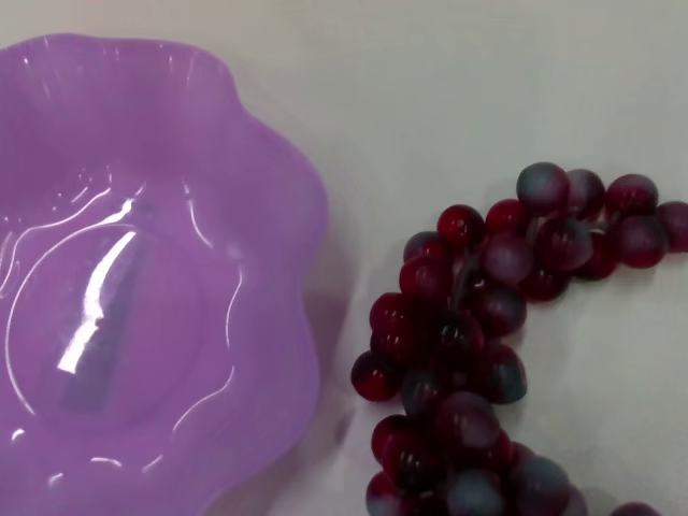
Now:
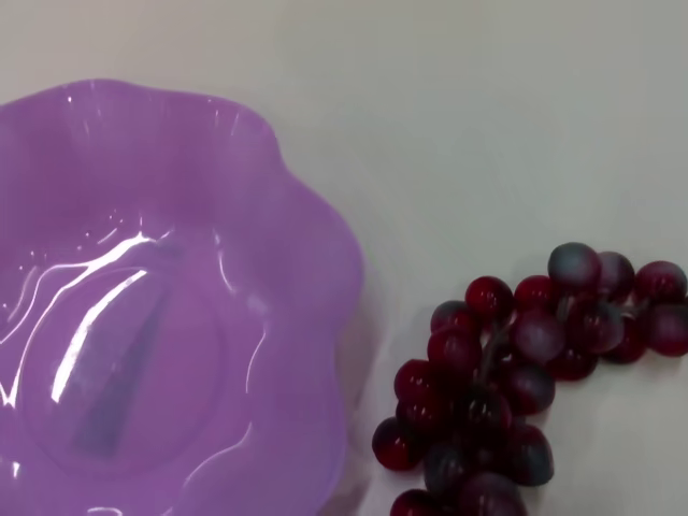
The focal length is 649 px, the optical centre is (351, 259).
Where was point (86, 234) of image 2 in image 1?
[58, 195]
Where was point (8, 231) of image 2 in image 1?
out of view
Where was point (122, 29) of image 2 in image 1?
out of view
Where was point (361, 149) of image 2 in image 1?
[324, 89]
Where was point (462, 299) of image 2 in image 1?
[434, 229]
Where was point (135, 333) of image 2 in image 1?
[115, 289]
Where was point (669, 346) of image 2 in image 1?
[638, 258]
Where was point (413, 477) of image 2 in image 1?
[393, 405]
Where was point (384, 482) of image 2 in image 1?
[366, 412]
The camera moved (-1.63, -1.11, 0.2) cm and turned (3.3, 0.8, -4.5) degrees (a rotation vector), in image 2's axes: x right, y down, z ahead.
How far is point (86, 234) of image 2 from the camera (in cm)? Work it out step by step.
Match in image 1: (58, 195)
Lens distortion: small
Without the rotation = (58, 195) rotated by (-3.3, -0.8, 4.5) degrees = (53, 209)
Shift in x = 53 − 86 = -33 px
Pixels from centre = 53 − 351 = -298 px
Depth = (focal length × move right − pixels from centre × move ahead) ÷ shift = (649 × (-1.63) − (-298) × 0.2) ÷ (-33) = (-1057.87 − (-59.6)) ÷ (-33) = -998.27 ÷ (-33) = 30.3 cm
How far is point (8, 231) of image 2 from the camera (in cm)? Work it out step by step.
Match in image 1: out of view, so can't triangulate
Depth ≈ 29.7 cm
